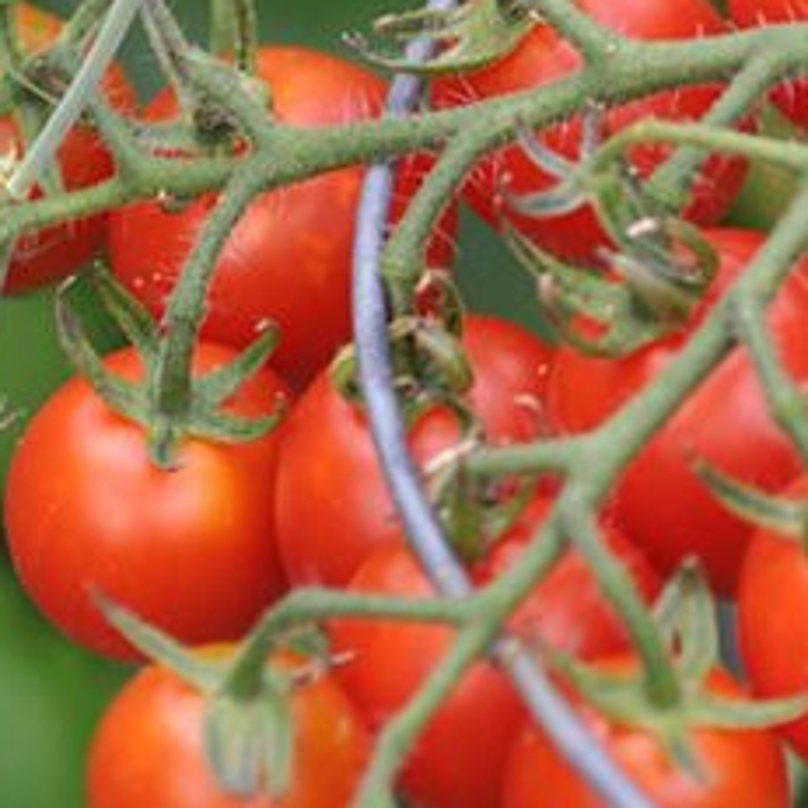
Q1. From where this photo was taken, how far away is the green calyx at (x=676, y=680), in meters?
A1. 0.364m

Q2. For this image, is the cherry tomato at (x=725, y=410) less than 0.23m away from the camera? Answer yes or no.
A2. no

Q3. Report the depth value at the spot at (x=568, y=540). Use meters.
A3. 0.358m

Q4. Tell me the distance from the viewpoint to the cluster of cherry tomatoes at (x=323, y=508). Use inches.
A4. 15.9in

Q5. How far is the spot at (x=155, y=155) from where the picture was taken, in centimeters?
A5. 40.3cm

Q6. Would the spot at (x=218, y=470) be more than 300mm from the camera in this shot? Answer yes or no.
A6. yes

